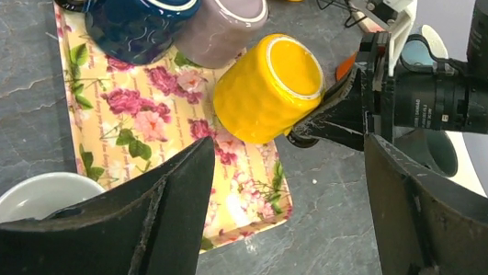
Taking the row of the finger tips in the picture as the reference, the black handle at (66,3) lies above it.
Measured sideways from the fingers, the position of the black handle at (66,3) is 21.0 cm to the left.
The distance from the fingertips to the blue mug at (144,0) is 22.8 cm.
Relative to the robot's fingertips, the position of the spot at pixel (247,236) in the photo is lower.
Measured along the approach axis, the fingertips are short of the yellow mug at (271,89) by 12.8 cm.
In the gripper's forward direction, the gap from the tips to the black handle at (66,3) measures 20.2 cm.
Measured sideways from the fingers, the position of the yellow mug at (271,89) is 1.8 cm to the left.
